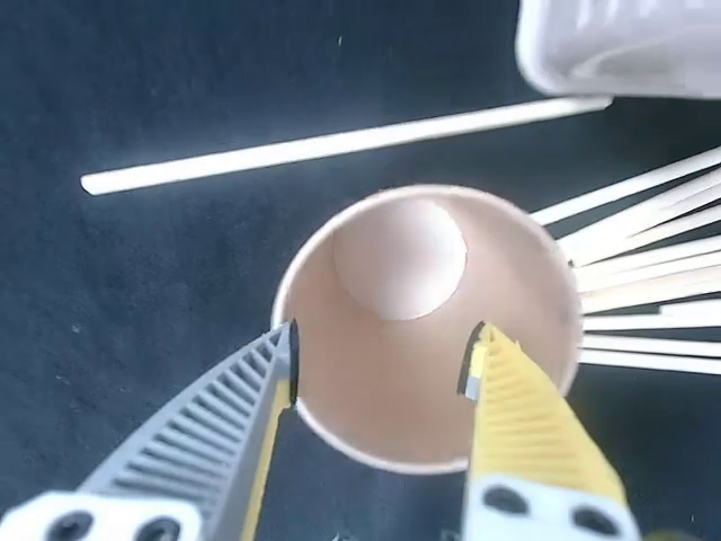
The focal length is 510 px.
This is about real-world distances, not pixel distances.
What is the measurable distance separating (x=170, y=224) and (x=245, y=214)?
0.102ft

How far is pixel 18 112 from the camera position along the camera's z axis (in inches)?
7.77

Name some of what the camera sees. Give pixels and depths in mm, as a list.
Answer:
- brown paper cup [406, 265]: 216 mm

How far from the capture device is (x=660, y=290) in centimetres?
21.8

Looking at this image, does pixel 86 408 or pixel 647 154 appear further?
pixel 86 408

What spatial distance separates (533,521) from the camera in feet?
0.236

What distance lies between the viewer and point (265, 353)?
0.121 metres

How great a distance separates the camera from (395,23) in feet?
0.606

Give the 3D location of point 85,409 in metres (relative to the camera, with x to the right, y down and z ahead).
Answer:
(-0.122, 0.068, 0.239)

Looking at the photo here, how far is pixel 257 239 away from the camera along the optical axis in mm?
212

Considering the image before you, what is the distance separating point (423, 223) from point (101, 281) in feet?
0.453

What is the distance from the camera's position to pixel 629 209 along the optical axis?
8.16 inches

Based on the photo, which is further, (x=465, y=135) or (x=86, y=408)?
(x=86, y=408)

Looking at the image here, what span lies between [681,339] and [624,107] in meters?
0.106

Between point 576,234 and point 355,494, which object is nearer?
point 576,234

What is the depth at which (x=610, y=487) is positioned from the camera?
7.9 cm

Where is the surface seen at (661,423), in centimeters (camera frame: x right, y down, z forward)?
(14.4, 7.3, 23.6)

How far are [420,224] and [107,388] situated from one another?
16.0cm
